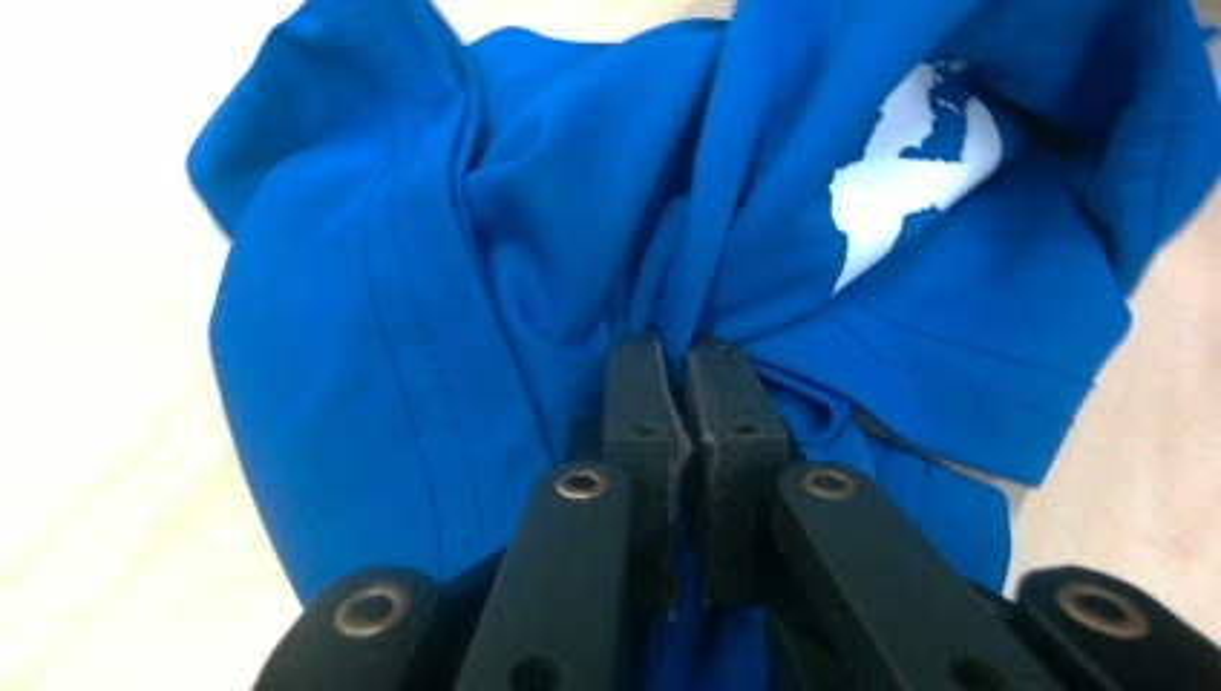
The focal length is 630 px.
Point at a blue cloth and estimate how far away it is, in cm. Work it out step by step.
Position in the image: (876, 188)
Edges: (217, 300), (1124, 300)
Apparent span = 1124 − 217 = 907 px
Real span ≈ 16.3 cm
Depth = focal length × real span ÷ apparent span = 630 × 16.3 ÷ 907 = 11.3 cm
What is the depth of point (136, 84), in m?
0.150
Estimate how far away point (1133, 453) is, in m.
0.120
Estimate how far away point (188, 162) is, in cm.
11.1
